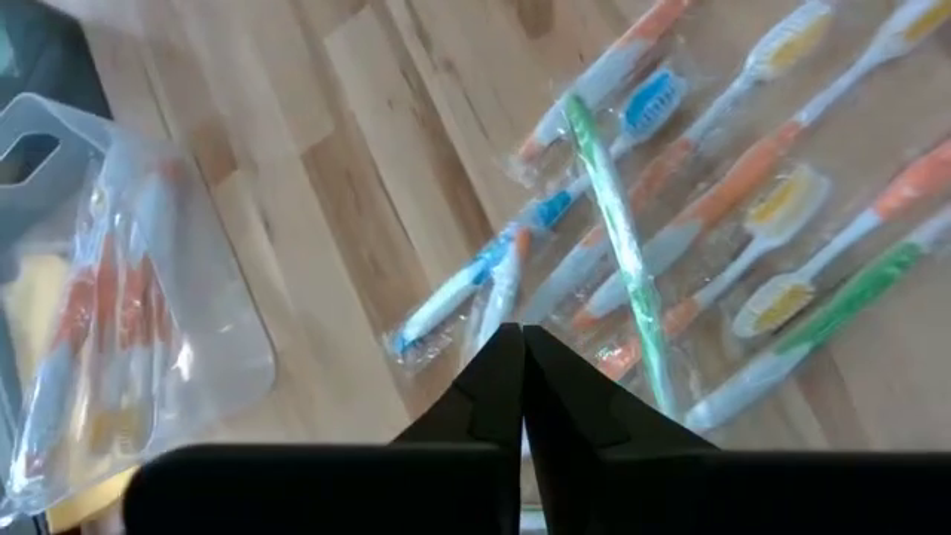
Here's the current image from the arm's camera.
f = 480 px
Operator: If you reflected this image in a mirror held along its bottom edge, would the reflection show the green toothbrush located at (596,158) to the left or right of the green-handled toothbrush located at (770,366)?
1. right
2. left
Robot: 2
Operator: Trimming the image upward from its lower edge, which of the green-handled toothbrush located at (770,366) or the green toothbrush located at (596,158) is the first to be trimmed off?
1. the green toothbrush
2. the green-handled toothbrush
Robot: 2
Operator: Starting at the green toothbrush located at (596,158) in the picture, which direction, right or left, leads horizontally to the green-handled toothbrush located at (770,366)?
1. left
2. right
Robot: 2
